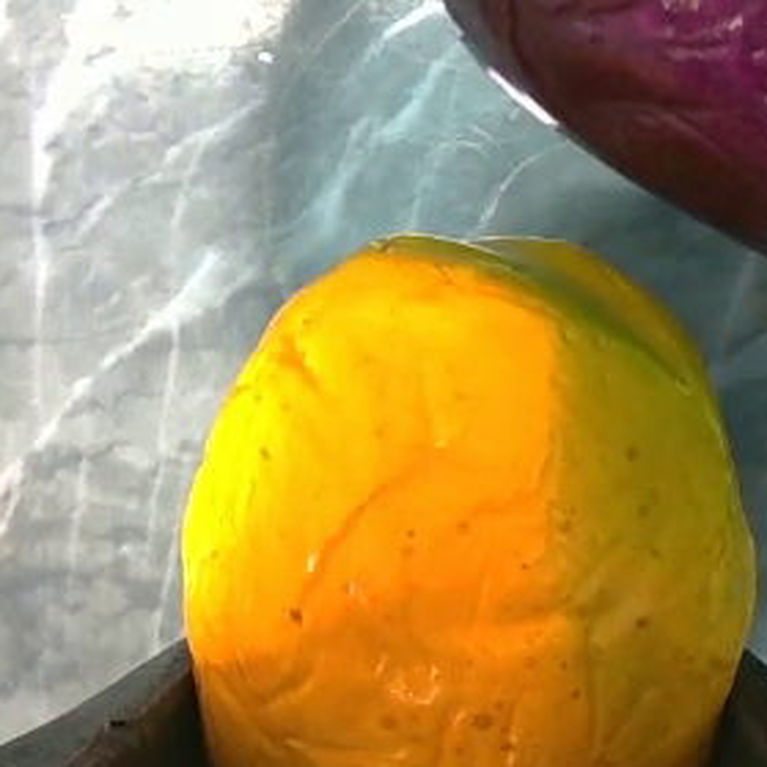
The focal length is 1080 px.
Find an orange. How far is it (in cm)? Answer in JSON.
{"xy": [468, 548], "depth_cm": 9.3}
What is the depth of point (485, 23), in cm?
10.1
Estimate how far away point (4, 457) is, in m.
0.194
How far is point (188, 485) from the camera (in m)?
0.184
